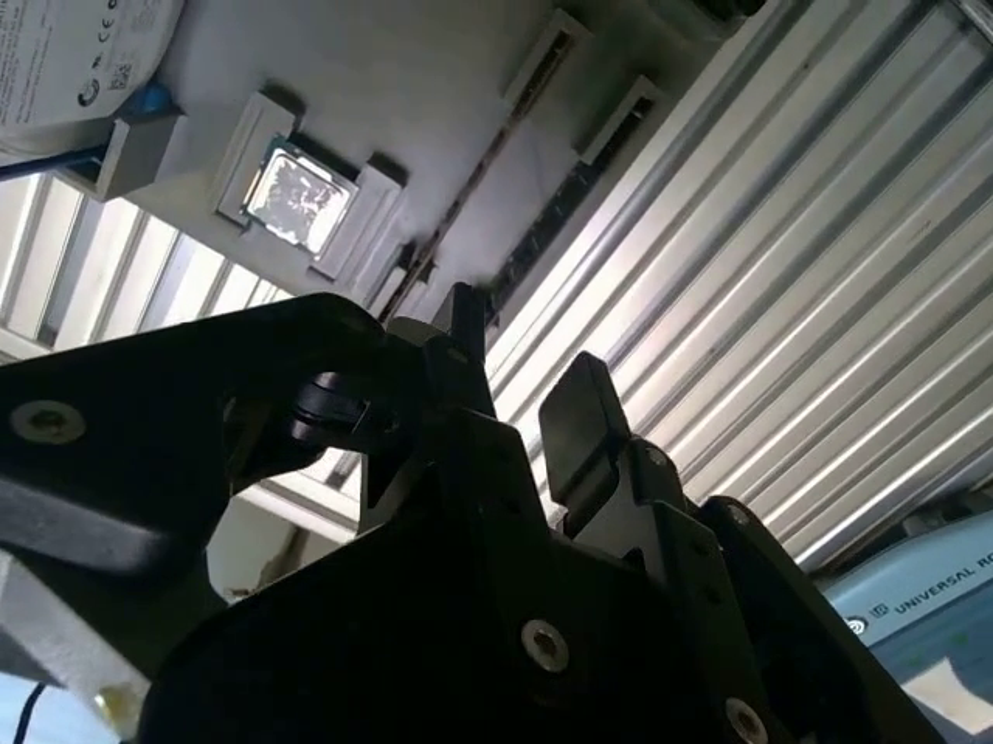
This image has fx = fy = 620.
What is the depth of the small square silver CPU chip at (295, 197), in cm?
23.2
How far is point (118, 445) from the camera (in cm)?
6.8
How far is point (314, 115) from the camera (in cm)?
23.8
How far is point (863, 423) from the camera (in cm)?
31.8
